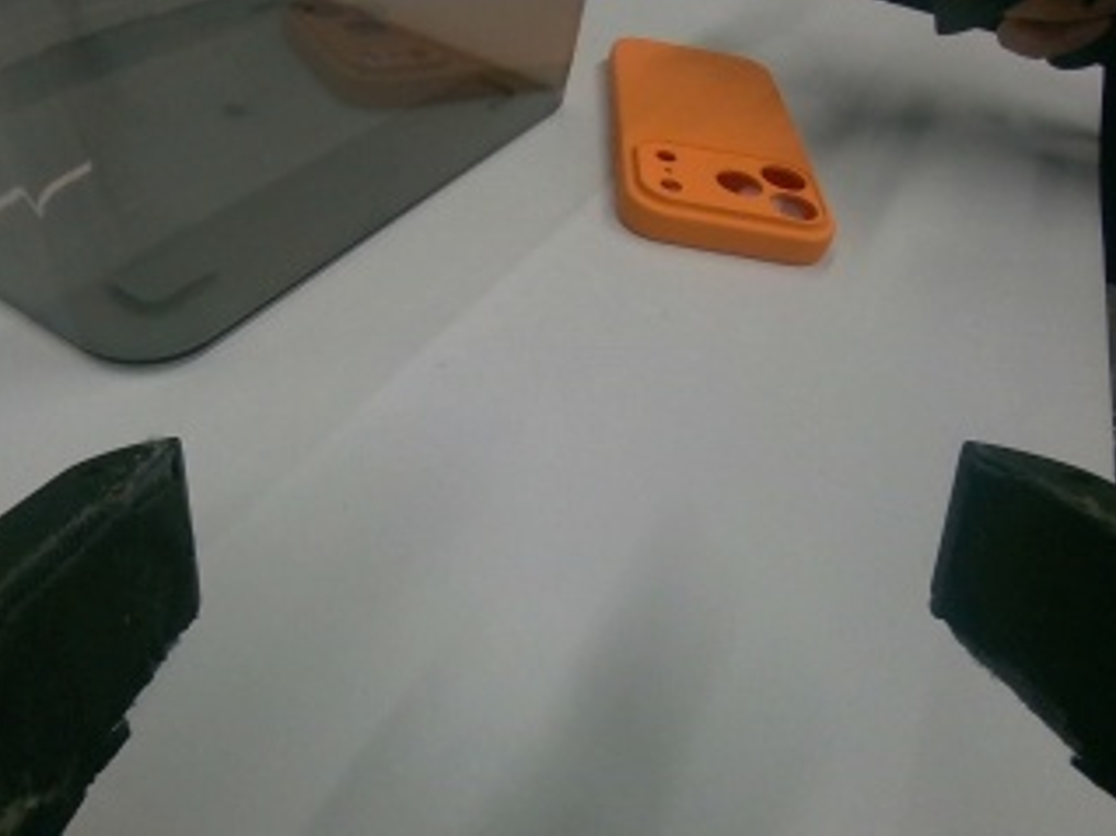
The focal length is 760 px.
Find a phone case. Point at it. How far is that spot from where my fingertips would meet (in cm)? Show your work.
Where the fingertips would meet: pixel (565, 459), depth ≈ 11.2 cm
Phone case: pixel (718, 148), depth ≈ 28.0 cm
Ahead = object depth - fingertip depth = 28.0 - 11.2 = 16.8 cm
Right of the fingertips ≈ 7.3 cm
Down from the fingertips ≈ -10.5 cm
Distance = √(ahead² + right² + down²) = √(16.8² + 7.3² + (-10.5)²) = 21.1 cm
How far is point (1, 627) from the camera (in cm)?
5.5
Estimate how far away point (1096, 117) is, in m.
0.401
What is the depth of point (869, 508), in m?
0.188
